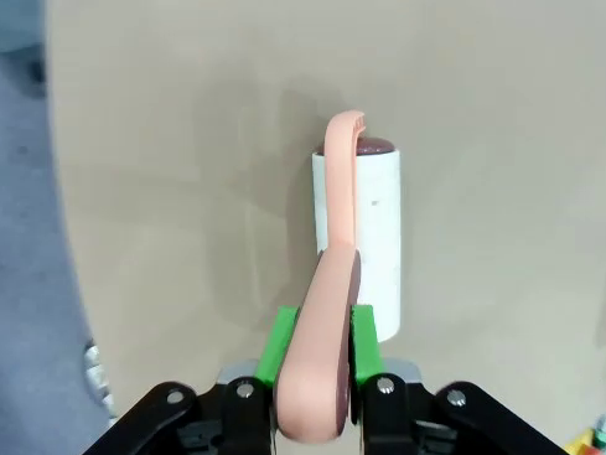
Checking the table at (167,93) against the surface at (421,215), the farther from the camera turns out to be the surface at (421,215).
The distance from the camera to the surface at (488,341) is 0.338m.
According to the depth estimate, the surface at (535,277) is 0.345m from the camera.
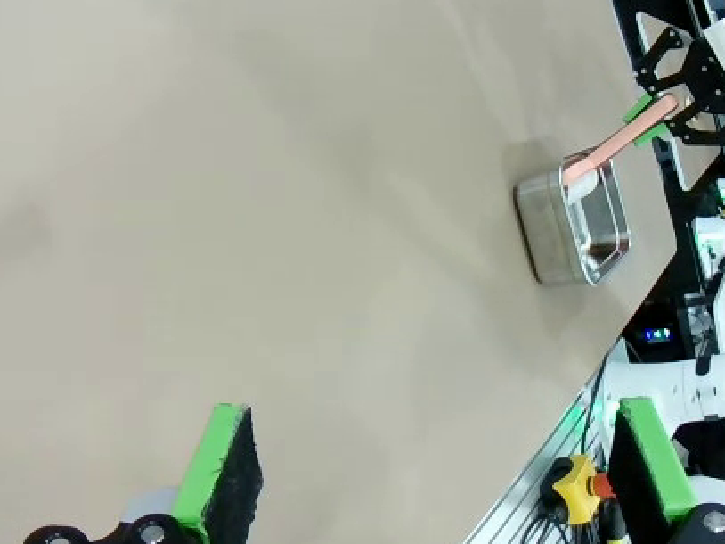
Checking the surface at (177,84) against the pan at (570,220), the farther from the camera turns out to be the pan at (570,220).
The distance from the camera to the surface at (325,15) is 0.430m.
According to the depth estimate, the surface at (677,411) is 1.004m from the camera.
